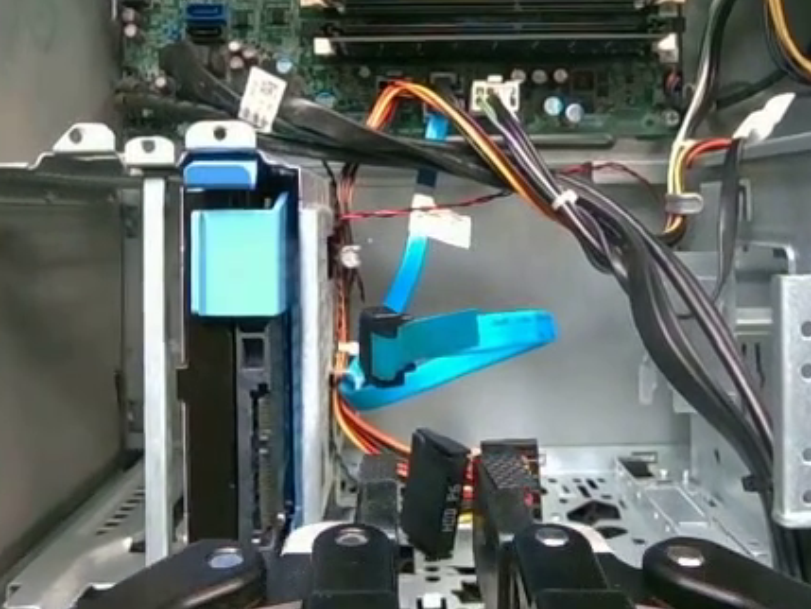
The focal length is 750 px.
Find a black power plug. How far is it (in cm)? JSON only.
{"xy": [433, 481], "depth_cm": 16.4}
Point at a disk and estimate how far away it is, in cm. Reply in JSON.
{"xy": [237, 400], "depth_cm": 18.9}
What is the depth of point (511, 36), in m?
0.292
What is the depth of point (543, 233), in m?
0.341
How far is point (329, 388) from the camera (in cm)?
25.0
